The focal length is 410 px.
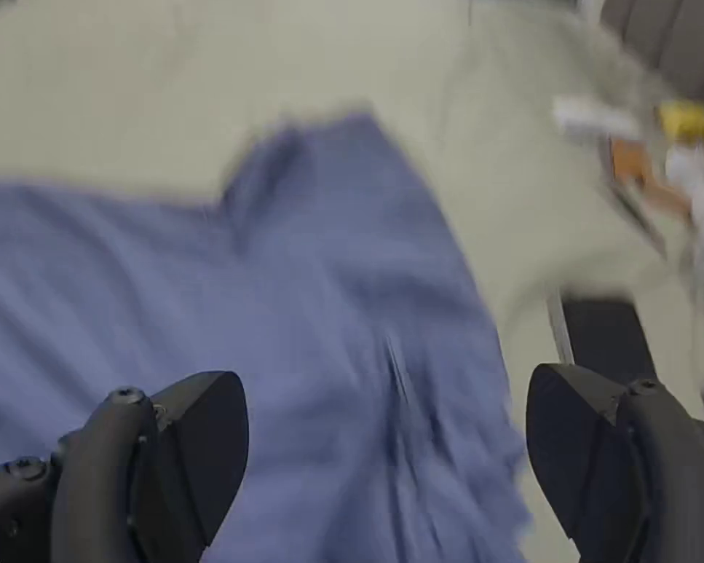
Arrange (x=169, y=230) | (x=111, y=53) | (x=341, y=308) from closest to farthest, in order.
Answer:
(x=341, y=308)
(x=169, y=230)
(x=111, y=53)

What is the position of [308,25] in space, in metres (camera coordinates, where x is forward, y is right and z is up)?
(0.569, -0.079, 0.400)

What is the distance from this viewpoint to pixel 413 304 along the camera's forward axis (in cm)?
29.2

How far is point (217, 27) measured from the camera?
1.791 feet

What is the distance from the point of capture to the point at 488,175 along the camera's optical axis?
15.51 inches

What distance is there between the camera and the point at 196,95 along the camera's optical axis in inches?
16.99

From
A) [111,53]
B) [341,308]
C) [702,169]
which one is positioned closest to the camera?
[341,308]

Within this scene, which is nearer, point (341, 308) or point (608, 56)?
point (341, 308)

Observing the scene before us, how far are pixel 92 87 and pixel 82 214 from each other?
238 millimetres

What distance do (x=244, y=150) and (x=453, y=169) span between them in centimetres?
21.0

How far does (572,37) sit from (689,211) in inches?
20.51

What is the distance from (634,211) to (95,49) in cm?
77.4

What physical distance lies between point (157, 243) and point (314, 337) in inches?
5.92

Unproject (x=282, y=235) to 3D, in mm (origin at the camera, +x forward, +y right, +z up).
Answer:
(321, -55, 35)

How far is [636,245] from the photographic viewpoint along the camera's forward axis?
0.35 m

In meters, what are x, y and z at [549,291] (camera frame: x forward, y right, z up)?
(0.319, 0.162, -0.014)

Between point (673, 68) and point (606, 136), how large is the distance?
1.115 feet

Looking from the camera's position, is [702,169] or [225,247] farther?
[702,169]

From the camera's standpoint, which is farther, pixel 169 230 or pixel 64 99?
pixel 64 99

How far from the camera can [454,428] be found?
9.78 inches

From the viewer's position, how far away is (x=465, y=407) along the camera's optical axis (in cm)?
25.5

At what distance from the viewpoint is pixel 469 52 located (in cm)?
56.6

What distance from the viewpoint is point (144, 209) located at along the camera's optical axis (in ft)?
1.08
